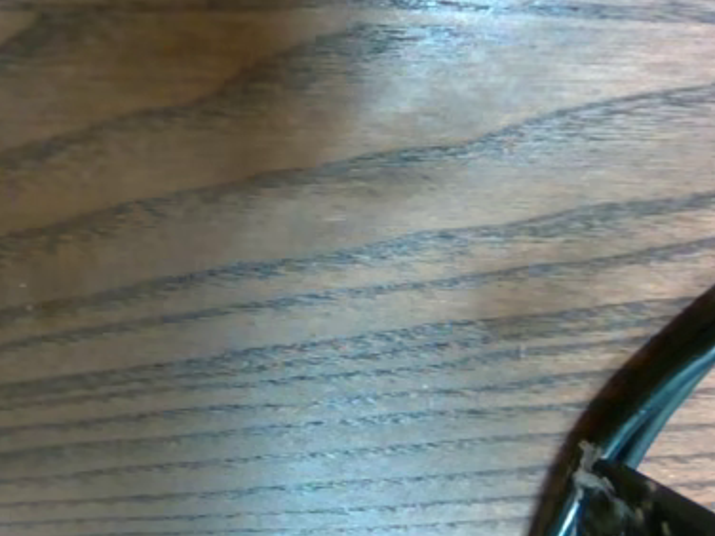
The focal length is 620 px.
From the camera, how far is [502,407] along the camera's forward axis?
123mm

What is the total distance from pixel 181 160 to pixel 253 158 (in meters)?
0.01

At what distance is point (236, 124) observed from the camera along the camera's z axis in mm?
98

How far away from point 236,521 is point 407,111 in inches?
3.54

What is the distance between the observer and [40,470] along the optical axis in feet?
0.39

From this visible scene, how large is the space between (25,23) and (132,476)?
87mm

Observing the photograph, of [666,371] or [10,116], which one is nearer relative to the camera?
[10,116]

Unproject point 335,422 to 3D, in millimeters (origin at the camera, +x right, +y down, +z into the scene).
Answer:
(-5, 30, 121)

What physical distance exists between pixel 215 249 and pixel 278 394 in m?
0.03

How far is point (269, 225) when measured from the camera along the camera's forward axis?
105mm

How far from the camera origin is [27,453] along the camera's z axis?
0.12 metres

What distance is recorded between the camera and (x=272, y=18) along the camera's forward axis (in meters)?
0.09

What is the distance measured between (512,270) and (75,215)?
0.08 metres

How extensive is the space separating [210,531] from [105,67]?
0.312 feet

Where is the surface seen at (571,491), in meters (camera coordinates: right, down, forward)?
(0.043, 0.045, 0.131)

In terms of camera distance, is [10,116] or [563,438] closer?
[10,116]

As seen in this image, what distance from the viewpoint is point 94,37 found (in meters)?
0.09

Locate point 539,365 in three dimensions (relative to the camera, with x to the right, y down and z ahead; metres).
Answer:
(0.034, 0.018, 0.120)

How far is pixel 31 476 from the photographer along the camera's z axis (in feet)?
0.39

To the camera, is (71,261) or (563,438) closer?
(71,261)

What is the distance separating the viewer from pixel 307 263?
0.11 meters
